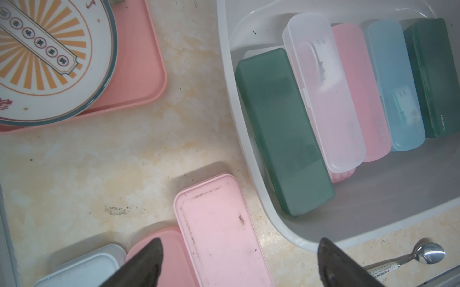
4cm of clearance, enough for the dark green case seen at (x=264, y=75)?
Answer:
No
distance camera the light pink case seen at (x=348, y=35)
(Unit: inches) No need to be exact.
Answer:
Approximately 10in
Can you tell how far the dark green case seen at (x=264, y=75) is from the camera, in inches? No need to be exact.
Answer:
Approximately 8in
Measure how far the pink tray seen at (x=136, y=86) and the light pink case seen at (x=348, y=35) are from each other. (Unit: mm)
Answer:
Approximately 327mm
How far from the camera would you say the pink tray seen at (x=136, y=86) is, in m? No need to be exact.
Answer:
Approximately 0.23m
